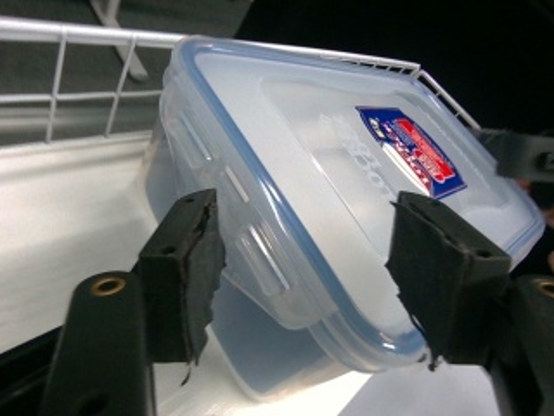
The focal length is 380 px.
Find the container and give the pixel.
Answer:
[312, 163]

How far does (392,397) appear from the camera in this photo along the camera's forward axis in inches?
16.58

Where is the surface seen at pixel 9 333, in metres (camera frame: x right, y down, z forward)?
(-0.190, 0.089, 0.262)

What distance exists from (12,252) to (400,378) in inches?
16.63

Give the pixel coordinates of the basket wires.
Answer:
(61, 70)

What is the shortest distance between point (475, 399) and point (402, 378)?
125 millimetres

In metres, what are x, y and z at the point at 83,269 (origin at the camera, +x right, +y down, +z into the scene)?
(-0.166, 0.053, 0.320)

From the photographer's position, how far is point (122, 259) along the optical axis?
0.34 m

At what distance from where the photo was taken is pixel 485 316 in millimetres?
78

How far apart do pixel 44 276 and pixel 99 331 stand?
11.46 inches

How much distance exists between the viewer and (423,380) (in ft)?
1.51

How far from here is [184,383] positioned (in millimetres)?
291

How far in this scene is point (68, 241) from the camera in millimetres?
326

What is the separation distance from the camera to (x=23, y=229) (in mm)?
312

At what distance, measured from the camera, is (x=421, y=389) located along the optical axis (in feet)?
1.48
